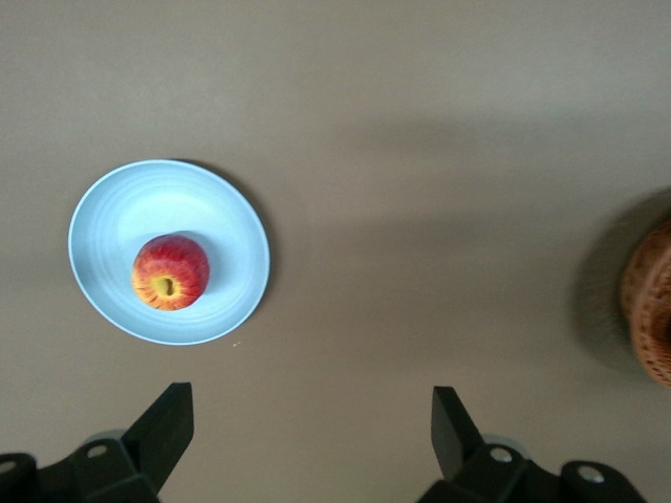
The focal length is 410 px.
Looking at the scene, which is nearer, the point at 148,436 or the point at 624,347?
the point at 148,436

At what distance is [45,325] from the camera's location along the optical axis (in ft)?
1.48

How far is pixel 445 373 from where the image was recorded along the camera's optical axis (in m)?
0.50

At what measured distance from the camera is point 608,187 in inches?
17.35

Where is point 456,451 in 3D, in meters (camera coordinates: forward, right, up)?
(0.118, 0.034, -0.057)

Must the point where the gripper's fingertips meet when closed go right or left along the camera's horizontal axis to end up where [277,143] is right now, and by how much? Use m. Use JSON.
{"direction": "left", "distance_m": 0.051}

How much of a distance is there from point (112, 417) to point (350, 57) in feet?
1.63

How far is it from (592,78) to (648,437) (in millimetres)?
489

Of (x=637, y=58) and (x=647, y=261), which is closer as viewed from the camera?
(x=637, y=58)

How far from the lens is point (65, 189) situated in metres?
0.41

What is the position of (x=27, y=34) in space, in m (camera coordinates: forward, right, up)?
(0.362, -0.278, 0.198)

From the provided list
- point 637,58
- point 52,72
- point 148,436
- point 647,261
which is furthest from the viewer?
point 647,261

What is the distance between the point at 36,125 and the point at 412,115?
0.36 m

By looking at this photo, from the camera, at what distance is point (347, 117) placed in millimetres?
401

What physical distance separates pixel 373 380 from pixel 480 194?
255mm

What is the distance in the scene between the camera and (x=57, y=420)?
1.613 feet

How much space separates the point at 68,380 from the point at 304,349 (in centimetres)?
28.1

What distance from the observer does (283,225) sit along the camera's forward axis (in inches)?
17.00

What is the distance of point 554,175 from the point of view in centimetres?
43.3

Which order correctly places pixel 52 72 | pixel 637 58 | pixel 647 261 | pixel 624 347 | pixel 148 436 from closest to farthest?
pixel 148 436
pixel 52 72
pixel 637 58
pixel 647 261
pixel 624 347

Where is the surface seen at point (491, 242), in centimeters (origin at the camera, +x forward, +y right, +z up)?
(45.3, 17.0, 1.5)

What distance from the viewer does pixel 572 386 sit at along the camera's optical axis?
523mm

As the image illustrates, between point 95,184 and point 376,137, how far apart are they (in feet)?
0.90

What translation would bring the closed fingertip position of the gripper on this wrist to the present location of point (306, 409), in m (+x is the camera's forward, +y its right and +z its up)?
(0.344, -0.030, -0.130)

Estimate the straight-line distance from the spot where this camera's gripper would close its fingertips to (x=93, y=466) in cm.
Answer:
8.3

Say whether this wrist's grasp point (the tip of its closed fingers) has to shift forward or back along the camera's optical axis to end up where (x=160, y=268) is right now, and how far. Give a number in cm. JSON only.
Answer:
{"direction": "forward", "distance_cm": 20.7}

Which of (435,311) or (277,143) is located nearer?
(277,143)
